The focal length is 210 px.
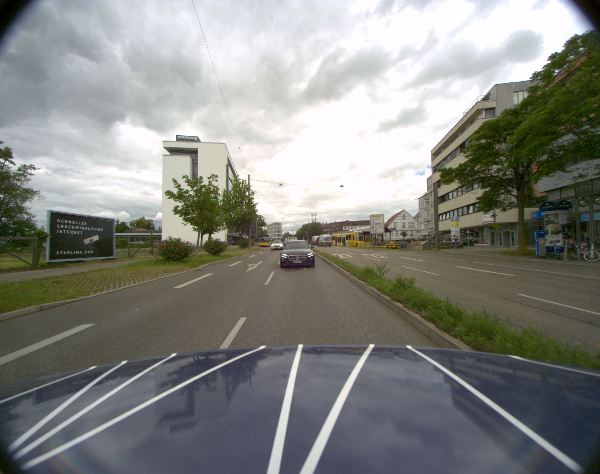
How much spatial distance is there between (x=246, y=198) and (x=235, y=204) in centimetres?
200

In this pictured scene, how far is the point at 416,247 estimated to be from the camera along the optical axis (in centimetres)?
2725

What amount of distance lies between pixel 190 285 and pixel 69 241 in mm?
10229

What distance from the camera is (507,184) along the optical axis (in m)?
16.9

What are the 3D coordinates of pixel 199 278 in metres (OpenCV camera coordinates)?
(-4.59, 1.77, 9.47)

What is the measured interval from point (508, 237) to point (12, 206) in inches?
2774

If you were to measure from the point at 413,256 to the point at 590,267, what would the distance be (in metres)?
9.70

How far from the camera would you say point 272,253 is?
24.6 metres

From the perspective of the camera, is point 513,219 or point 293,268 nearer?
point 293,268

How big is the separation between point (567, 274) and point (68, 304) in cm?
1907

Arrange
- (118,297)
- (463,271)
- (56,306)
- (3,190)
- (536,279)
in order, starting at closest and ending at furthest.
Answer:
(56,306) → (118,297) → (536,279) → (463,271) → (3,190)

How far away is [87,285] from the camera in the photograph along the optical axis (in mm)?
8039

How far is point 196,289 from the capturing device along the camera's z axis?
24.6ft

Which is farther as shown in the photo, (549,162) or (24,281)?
(549,162)

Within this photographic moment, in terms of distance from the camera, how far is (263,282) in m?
8.43

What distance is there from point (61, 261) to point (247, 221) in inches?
737

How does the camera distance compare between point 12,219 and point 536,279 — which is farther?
point 12,219

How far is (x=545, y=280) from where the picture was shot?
27.4 ft

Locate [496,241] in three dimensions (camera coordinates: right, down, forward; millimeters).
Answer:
(30615, 421, 33077)

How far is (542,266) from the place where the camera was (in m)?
11.9

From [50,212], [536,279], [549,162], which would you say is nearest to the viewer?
[536,279]

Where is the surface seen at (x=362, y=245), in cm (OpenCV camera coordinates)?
(1224, 121, 4182)

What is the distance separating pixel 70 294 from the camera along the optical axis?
6.40m
